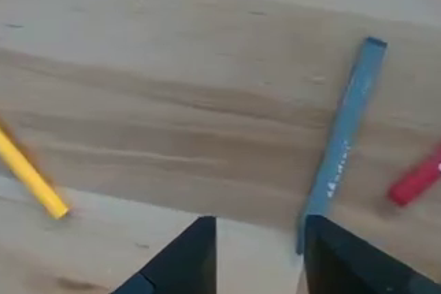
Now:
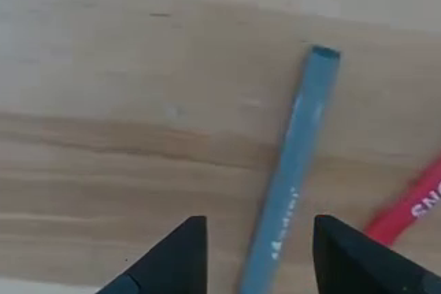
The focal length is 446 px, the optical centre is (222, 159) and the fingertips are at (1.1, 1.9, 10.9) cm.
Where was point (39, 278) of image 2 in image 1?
[156, 202]
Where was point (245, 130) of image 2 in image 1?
[312, 99]
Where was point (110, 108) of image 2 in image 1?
[215, 78]
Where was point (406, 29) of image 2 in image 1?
[438, 27]
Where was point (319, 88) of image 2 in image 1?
[370, 70]
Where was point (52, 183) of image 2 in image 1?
[170, 131]
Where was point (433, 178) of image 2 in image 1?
out of view
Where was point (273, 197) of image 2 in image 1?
[331, 149]
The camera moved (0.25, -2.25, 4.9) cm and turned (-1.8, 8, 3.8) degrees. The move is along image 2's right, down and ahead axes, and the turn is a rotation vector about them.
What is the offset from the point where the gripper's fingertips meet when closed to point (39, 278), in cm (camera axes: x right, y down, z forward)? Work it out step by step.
Match in image 1: (156, 202)
Lens distortion: small
Without the rotation = (156, 202) rotated by (1.8, -8, -3.8) degrees = (94, 195)
Shift in y = 195 - 278 = -83 px
Pixels from centre = 195 - 159 = 36 px
Depth = (focal length * move down - pixels from centre * move ahead) / shift = (446 * (-2.25) - 36 * 4.9) / (-83) = (-1003.5 - 176.4) / (-83) = -1179.9 / (-83) = 14.2 cm
Right of the camera = (x - centre x) * depth / focal length = (39 - 222) * 14.2 / 446 = -5.8 cm
Down from the camera = (y - centre y) * depth / focal length = (278 - 159) * 14.2 / 446 = 3.8 cm
Offset = (right, down, depth) - fingertips = (-5.8, 3.8, 14.2) - (1.1, 1.9, 10.9) = (-6.9, 1.9, 3.3) cm
Between the fingers? no
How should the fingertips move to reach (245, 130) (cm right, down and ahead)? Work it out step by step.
Match in image 1: (312, 99)
Lens distortion: small
Without the rotation = (312, 99) rotated by (1.8, -8, -3.8) degrees = (244, 82)
Shift in y = 82 - 130 = -48 px
Pixels from centre = 82 - 159 = -77 px
Depth = (focal length * move down - pixels from centre * move ahead) / shift = (446 * (-2.25) - (-77) * 4.9) / (-48) = (-1003.5 - (-377.3)) / (-48) = -626.2 / (-48) = 13.0 cm
Right of the camera = (x - centre x) * depth / focal length = (245 - 222) * 13.0 / 446 = 0.7 cm
Down from the camera = (y - centre y) * depth / focal length = (130 - 159) * 13.0 / 446 = -0.8 cm
Offset = (right, down, depth) - fingertips = (0.7, -0.8, 13.0) - (1.1, 1.9, 10.9) = (-0.4, -2.7, 2.1) cm
Between the fingers? no
